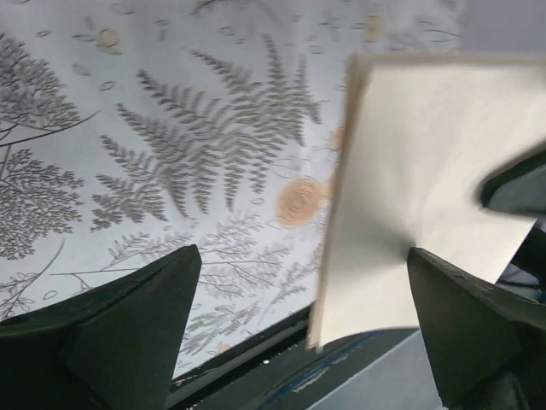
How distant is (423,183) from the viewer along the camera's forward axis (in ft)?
0.423

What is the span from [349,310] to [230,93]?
0.137 m

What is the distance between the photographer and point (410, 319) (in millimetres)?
175

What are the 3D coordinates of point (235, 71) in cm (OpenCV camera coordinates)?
(-2.0, -7.6, 21.1)

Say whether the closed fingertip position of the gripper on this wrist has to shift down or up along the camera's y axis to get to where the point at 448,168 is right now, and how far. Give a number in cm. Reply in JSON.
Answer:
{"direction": "up", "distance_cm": 3.3}

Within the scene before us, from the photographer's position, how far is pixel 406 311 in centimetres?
17.0

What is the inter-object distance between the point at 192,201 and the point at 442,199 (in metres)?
0.151

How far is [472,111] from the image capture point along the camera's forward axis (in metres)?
0.115

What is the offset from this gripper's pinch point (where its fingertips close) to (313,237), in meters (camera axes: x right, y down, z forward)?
(0.022, 0.006, 0.155)

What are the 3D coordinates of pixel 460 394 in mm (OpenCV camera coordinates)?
(51, 52, 94)

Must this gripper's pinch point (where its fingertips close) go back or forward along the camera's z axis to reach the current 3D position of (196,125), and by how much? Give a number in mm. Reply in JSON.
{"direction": "forward", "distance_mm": 65}

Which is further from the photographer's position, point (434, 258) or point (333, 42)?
point (333, 42)

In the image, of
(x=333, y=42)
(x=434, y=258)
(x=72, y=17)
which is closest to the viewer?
(x=434, y=258)

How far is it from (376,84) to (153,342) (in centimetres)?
9.9

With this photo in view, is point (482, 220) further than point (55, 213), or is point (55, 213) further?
point (55, 213)

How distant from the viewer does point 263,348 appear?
337mm

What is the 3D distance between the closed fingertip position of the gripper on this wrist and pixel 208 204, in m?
0.108

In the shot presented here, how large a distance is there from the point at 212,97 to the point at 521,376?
0.191 meters

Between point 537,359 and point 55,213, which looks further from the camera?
point 55,213

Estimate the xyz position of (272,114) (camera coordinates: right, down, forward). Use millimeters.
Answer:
(0, -57, 235)

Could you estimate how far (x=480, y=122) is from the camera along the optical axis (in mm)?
118

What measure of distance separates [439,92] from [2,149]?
0.185 metres

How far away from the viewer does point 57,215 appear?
19.9cm

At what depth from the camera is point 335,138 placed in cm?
27.0

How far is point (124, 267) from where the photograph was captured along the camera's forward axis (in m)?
0.230

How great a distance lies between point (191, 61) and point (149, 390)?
15.7 centimetres

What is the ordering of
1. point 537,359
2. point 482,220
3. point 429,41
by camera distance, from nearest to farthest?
point 537,359, point 482,220, point 429,41
